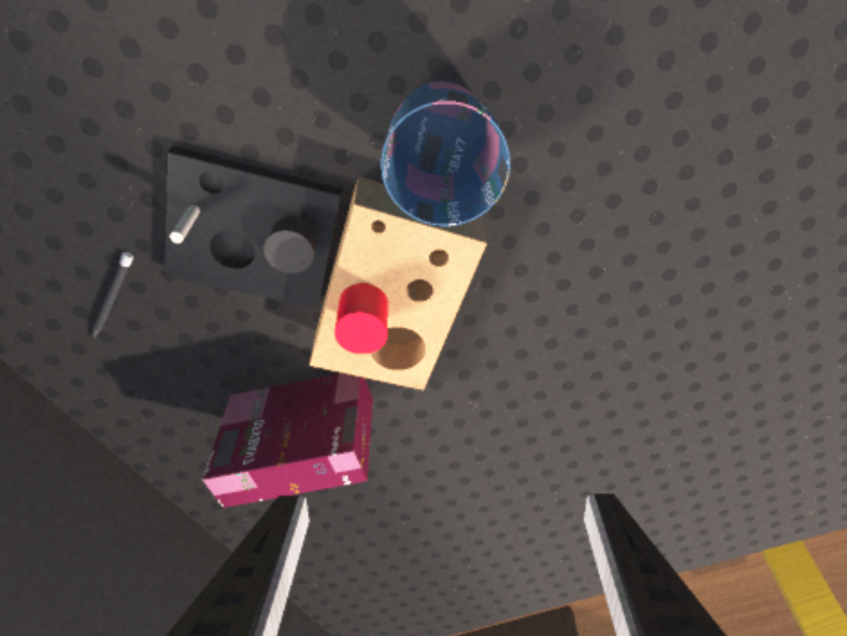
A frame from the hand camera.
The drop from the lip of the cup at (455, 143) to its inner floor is 0.072 metres.
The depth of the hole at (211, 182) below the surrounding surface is 0.006 metres.
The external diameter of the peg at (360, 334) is 0.040 metres.
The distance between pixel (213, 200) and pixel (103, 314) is 0.162 metres.
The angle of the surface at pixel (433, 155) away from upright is 90°.
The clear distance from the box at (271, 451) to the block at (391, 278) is 0.034 metres.
